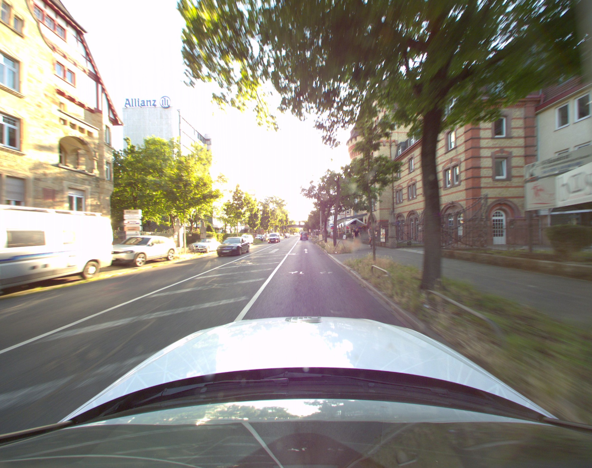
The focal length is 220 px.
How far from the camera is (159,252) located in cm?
1321

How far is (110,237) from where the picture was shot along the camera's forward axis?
9.56 m

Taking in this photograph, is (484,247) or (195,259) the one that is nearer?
(484,247)

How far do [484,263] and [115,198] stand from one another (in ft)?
122

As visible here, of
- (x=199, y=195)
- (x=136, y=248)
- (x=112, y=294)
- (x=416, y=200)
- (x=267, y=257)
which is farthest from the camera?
(x=416, y=200)

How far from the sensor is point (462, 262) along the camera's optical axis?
345 inches

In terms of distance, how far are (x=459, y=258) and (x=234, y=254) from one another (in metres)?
14.6

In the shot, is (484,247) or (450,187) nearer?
(484,247)

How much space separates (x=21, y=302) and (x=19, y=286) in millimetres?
273

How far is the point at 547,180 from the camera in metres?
7.52

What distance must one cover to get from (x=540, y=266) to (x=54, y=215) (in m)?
15.1

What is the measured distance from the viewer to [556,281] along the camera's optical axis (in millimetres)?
5374

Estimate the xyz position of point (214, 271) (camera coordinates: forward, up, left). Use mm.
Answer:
(9061, -1573, 3512)

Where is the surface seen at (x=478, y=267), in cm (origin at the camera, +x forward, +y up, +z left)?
(757, -118, -610)

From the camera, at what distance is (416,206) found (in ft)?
82.3

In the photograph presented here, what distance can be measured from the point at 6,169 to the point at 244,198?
20664 mm

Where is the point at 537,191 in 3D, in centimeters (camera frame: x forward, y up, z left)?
(787, 144, -843)

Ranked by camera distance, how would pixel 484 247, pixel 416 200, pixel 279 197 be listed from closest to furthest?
1. pixel 484 247
2. pixel 416 200
3. pixel 279 197

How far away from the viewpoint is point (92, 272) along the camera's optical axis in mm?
8729

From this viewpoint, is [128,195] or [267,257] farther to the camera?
[128,195]

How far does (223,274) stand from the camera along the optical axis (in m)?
8.40

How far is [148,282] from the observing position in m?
7.43

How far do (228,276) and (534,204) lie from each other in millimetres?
11254
